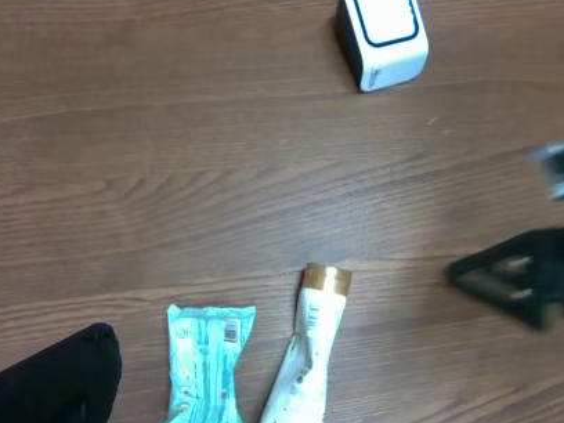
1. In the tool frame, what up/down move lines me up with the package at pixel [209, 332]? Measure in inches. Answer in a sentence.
The TCP, moving up or down in the gripper frame to center on the package at pixel [209, 332], needs to go 10 inches down.
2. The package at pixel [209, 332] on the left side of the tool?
Yes.
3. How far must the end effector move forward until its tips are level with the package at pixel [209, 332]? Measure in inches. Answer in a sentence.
The fingertips would come level with the package at pixel [209, 332] after a forward move of 10 inches.
